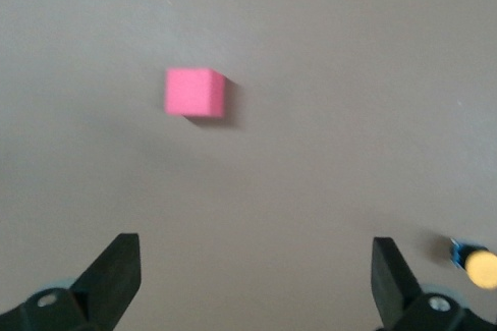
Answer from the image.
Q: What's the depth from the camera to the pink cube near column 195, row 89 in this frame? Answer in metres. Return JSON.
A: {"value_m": 0.503}
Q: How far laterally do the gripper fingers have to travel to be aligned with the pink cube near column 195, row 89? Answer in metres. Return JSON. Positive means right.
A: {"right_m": -0.100}
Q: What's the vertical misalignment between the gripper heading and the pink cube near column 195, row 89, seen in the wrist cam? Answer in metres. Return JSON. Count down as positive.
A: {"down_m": -0.058}
